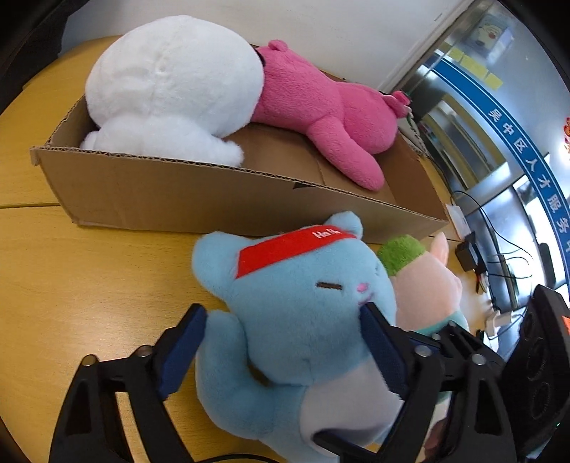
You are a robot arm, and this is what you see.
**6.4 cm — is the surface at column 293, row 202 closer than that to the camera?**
No

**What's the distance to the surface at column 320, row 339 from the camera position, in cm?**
9.9 cm from the camera.

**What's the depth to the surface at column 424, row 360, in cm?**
About 5.8 cm.

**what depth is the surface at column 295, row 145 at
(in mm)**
Somewhere near 286 mm.

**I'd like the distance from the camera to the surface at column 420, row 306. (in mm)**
About 166 mm.

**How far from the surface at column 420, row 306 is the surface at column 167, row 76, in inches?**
I'd say 10.4 in.

